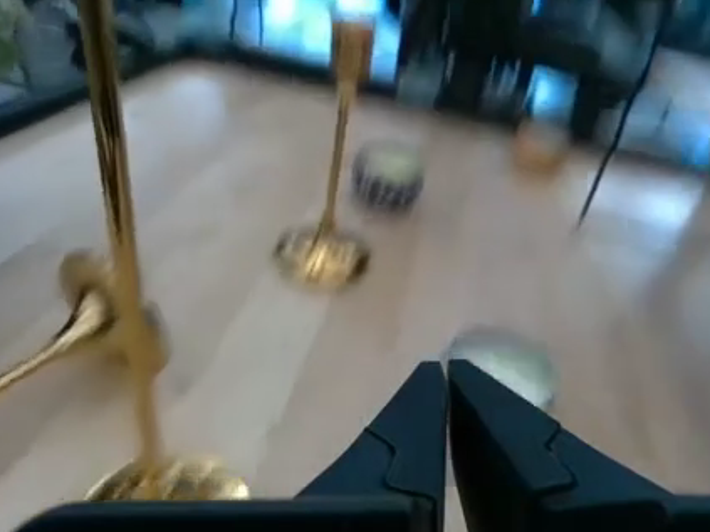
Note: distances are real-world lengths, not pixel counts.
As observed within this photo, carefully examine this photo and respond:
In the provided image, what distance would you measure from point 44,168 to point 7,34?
6.53 inches

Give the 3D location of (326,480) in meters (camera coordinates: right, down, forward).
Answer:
(-0.003, 0.024, 0.061)

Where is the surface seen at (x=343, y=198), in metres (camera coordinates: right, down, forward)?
(-0.009, -0.059, 0.481)

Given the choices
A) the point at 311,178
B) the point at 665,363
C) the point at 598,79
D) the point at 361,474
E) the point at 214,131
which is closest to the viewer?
the point at 361,474

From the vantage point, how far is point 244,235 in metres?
0.405

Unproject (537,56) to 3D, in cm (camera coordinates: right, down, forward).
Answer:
(23.0, -26.3, 67.4)

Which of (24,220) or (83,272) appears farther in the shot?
(24,220)

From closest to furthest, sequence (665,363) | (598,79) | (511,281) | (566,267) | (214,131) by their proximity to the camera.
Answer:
(665,363), (511,281), (566,267), (214,131), (598,79)

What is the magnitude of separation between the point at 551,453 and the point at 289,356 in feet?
0.826

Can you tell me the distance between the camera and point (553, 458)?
6.4 cm

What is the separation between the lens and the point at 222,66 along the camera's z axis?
0.738 metres

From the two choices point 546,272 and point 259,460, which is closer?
point 259,460

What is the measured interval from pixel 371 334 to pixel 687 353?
236 millimetres

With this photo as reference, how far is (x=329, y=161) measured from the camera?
1.780ft

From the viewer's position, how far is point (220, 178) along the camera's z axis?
474mm

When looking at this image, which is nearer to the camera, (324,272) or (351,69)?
(351,69)

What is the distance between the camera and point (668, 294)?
0.443 metres

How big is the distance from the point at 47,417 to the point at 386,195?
29.0cm

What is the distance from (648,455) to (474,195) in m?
0.311

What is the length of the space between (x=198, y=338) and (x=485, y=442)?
258mm

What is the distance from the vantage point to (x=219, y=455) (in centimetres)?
24.7

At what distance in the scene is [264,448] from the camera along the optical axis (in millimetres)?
254

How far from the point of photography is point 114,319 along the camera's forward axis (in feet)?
0.773
